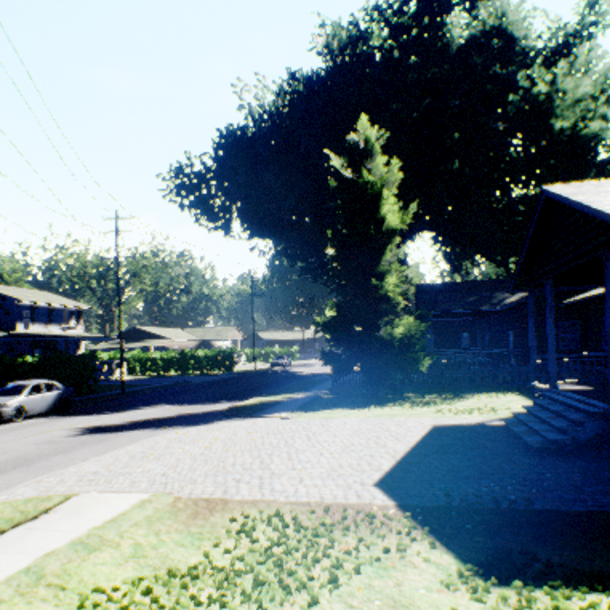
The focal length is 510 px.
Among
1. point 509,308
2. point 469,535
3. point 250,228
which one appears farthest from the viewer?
point 250,228

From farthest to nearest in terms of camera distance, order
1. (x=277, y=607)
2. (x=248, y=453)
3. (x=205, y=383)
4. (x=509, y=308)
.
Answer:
(x=205, y=383) → (x=509, y=308) → (x=248, y=453) → (x=277, y=607)

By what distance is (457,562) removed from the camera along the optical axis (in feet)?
20.0

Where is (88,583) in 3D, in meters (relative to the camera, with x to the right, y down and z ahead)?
(-2.54, 3.28, 5.66)

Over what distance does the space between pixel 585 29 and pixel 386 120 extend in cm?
2658

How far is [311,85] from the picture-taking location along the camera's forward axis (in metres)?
40.6

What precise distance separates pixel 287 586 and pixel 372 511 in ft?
9.21

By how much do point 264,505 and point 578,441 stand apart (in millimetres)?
7620

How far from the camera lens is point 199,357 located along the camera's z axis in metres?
60.0

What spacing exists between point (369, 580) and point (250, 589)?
1.35 metres

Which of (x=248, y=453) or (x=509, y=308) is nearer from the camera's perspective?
(x=248, y=453)

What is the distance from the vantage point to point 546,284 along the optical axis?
16.5 meters

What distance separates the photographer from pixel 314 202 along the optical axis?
47150 mm

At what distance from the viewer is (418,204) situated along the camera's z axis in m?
44.5

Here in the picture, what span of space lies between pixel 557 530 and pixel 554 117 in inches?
1598

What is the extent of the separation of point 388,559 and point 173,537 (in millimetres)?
3070

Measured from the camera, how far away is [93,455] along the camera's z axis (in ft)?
42.6

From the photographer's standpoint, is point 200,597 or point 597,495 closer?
point 200,597

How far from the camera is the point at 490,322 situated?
4035cm

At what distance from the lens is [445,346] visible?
197 feet

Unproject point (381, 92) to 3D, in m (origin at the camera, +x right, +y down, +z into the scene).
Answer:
(5.96, -16.64, 42.36)

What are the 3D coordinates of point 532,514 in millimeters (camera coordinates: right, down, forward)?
(3451, 3223, 7747)

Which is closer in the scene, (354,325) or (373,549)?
(373,549)
